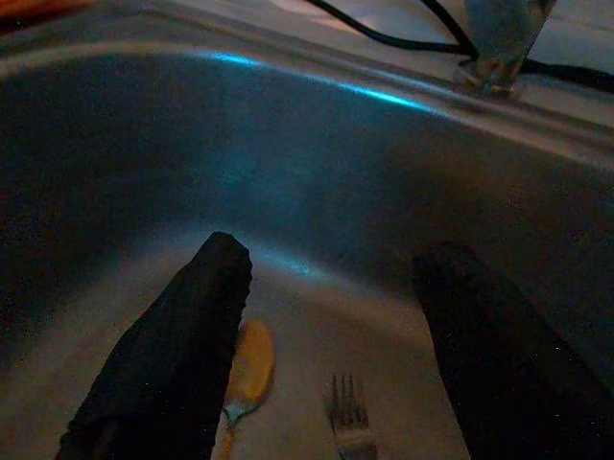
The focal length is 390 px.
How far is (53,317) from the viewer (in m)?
0.263

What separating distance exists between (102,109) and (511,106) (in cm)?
25.5

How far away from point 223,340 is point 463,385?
1.95 inches

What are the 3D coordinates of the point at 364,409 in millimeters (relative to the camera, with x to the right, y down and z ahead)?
(42, 131, 269)

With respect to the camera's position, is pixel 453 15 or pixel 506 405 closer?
pixel 506 405

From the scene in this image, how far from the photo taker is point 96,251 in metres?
0.280

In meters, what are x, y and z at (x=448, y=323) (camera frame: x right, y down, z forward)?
(0.032, 0.022, 0.085)

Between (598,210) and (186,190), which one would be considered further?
(186,190)

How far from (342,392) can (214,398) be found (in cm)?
22.6

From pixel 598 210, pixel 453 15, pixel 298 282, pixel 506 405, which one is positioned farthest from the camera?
pixel 298 282

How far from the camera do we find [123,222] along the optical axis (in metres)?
0.286

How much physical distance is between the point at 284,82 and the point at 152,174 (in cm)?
11.6

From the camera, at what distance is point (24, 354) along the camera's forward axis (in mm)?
248

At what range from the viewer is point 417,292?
101 millimetres

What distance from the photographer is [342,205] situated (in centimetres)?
28.8

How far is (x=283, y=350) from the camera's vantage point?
29.2 cm

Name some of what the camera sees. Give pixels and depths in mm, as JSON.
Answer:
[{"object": "fork", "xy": [347, 411], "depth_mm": 267}, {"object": "spoon", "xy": [247, 369], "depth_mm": 268}]

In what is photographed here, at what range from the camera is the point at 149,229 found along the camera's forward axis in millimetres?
303
